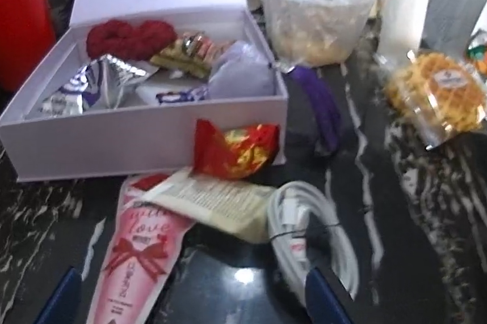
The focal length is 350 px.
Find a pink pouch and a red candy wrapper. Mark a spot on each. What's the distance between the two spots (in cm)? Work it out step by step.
Pink pouch: at (143, 252), depth ≈ 20.3 cm
Red candy wrapper: at (240, 152), depth ≈ 22.0 cm
Difference in the image plane ≈ 8.5 cm
Depth difference = 22.0 - 20.3 = 1.7 cm
Straight-line distance = sqrt(difference in the image plane^2 + depth difference^2) = sqrt(8.5^2 + 1.7^2) = 8.7 cm
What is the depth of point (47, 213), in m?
0.247
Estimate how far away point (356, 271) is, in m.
0.178
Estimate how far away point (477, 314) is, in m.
0.150
